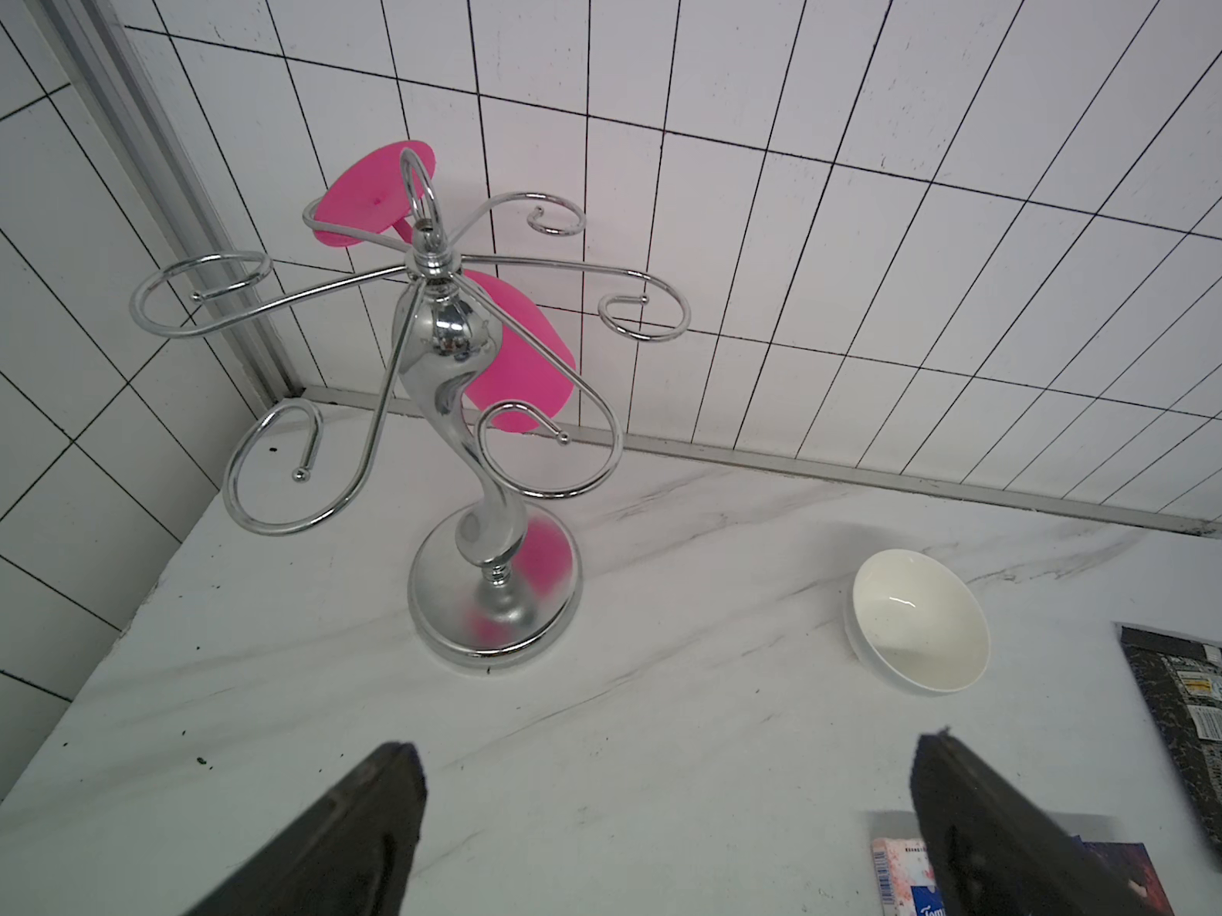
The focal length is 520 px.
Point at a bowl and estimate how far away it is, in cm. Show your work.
Pixel: (917, 622)
Opposite edges: (894, 674), (947, 568)
Apparent size = √((947 − 894)² + (674 − 568)²) = 119 px
True size ≈ 10.2 cm
Distance from the camera = focal length × true size ÷ apparent size = 520 × 10.2 ÷ 119 = 44.6 cm
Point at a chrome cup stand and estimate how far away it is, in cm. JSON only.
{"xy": [495, 570], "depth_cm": 43.1}
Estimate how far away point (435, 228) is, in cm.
20.8
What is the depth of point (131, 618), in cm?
43.8
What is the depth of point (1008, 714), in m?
0.464
